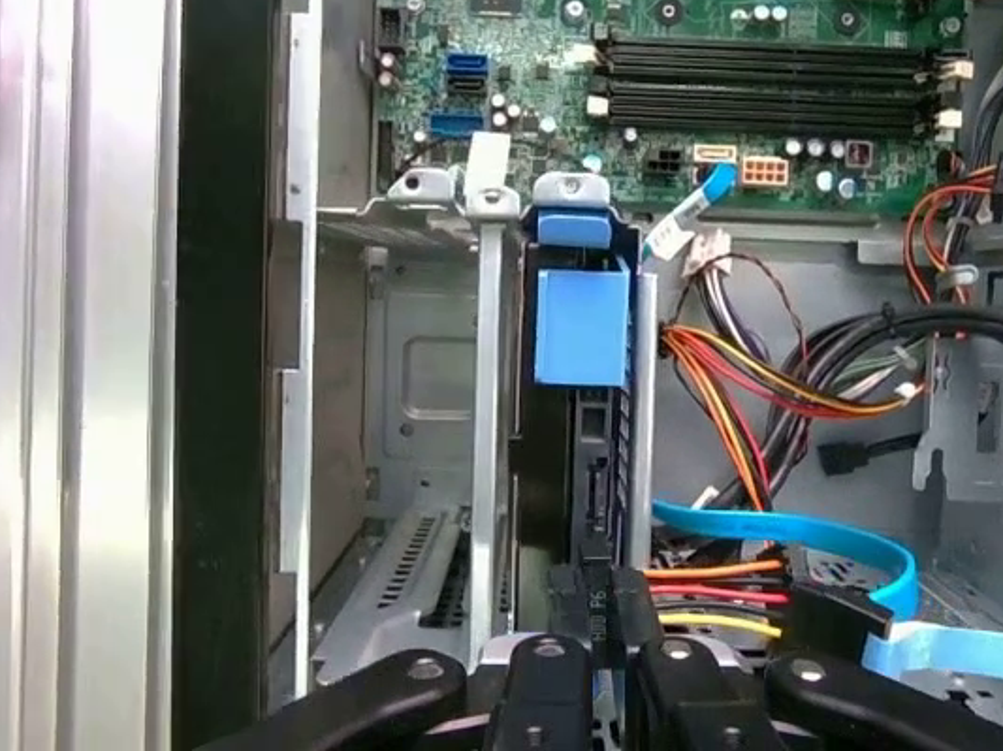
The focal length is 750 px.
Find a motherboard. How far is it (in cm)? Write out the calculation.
Pixel: (625, 8)
Edge pixels: (379, 21), (961, 34)
Apparent size = √((961 - 379)² + (34 - 21)²) = 582 px
True size ≈ 24.3 cm
Distance from the camera = focal length × true size / apparent size = 750 × 24.3 / 582 = 31.3 cm
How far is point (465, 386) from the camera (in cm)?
32.8
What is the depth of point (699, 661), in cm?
10.6
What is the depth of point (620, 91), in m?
0.304
